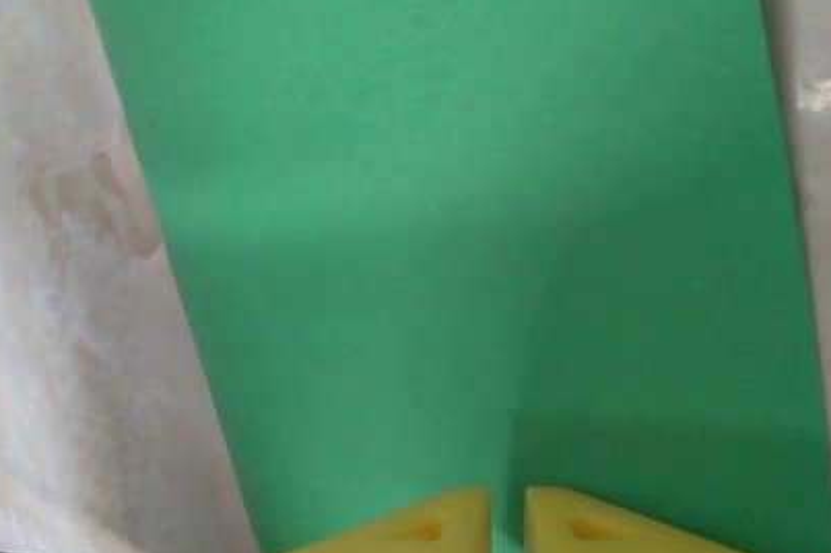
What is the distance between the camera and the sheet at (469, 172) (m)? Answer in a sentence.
The camera is 0.089 m from the sheet.
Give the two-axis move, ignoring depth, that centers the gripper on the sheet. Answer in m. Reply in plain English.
0.005 m to the left and 0.038 m up in the end effector's frame.
